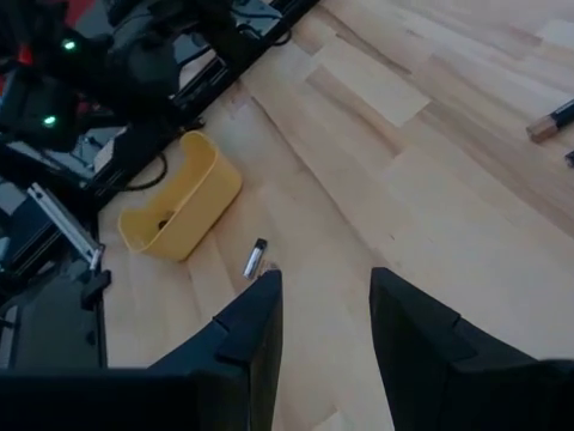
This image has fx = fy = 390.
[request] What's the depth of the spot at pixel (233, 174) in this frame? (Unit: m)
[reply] 0.463 m
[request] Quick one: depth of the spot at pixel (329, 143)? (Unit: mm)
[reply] 428 mm
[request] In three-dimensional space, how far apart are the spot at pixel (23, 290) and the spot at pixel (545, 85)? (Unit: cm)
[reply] 84.3 cm
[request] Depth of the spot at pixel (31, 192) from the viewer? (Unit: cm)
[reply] 59.8 cm
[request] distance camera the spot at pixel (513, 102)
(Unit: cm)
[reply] 32.8 cm
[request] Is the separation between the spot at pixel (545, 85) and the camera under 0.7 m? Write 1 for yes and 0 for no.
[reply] 1
